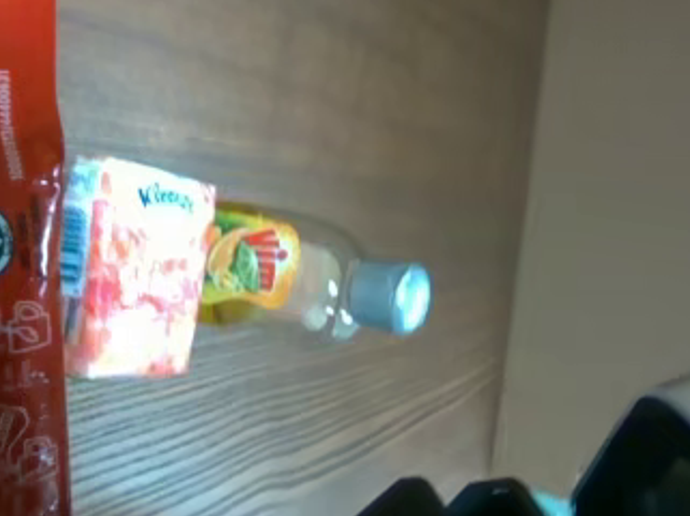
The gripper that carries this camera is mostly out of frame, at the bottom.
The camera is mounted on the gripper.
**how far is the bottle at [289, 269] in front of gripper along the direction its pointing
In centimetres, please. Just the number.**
22

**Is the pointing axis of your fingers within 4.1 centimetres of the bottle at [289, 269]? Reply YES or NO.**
NO

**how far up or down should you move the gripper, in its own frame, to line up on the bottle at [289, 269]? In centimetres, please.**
down: 8

